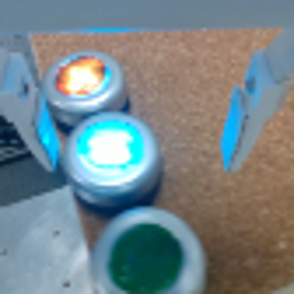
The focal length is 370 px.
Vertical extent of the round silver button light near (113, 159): 1.7 inches
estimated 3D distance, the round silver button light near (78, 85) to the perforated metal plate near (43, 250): 20.0 inches
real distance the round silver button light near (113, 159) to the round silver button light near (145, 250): 2.5 inches
